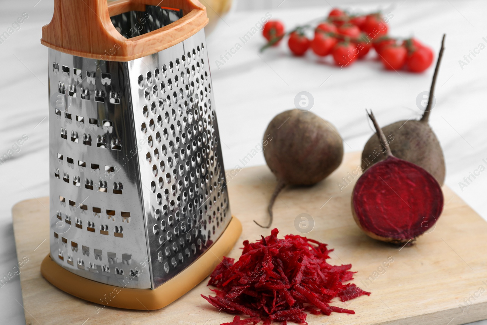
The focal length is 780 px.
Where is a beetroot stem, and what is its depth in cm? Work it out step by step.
Pixel: (433, 83)
Endpoints: (425, 121), (445, 33)
Size in pixels = √((445 − 425)² + (121 − 33)²) = 90 px
Actual size ≈ 6.7 cm
Distance = focal length × actual size / size in pixels = 780 × 6.7 / 90 = 58.1 cm
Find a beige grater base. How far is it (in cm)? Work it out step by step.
Pixel: (144, 294)
Endpoints: (52, 284), (237, 238)
Size in pixels = √((237 − 52)² + (284 − 238)²) = 191 px
Actual size ≈ 12.3 cm
Distance = focal length × actual size / size in pixels = 780 × 12.3 / 191 = 50.2 cm
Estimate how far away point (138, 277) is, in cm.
49.5
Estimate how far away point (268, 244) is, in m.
0.513
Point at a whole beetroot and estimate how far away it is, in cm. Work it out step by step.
Pixel: (300, 150)
Endpoints: (259, 225), (319, 117)
Size in pixels = √((319 − 259)² + (225 − 117)²) = 124 px
Actual size ≈ 9.5 cm
Distance = focal length × actual size / size in pixels = 780 × 9.5 / 124 = 59.8 cm
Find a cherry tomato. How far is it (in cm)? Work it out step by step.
Pixel: (420, 59)
Endpoints: (408, 68), (432, 51)
Size in pixels = √((432 − 408)² + (68 − 51)²) = 29 px
Actual size ≈ 3.3 cm
Distance = focal length × actual size / size in pixels = 780 × 3.3 / 29 = 88.8 cm
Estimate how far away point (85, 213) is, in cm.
49.2
